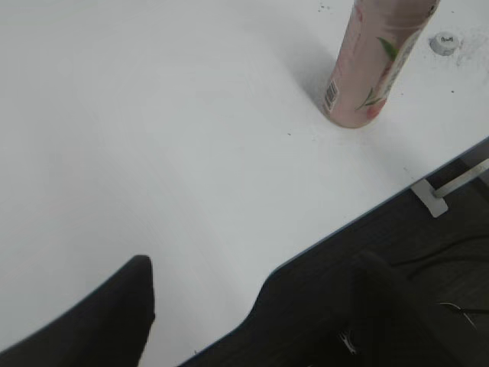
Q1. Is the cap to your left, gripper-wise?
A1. no

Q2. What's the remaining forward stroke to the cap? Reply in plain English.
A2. The cap is 362 mm ahead.

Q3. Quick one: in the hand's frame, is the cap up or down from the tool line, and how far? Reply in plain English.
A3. The cap is 56 mm up.

